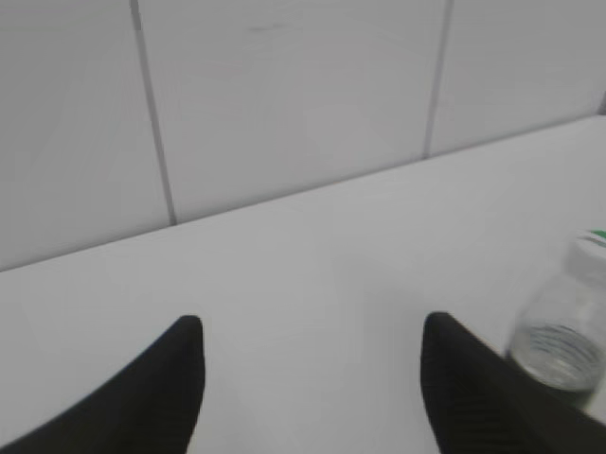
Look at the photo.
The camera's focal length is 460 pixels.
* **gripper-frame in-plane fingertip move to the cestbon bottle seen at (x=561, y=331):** right by 156 mm, then down by 98 mm
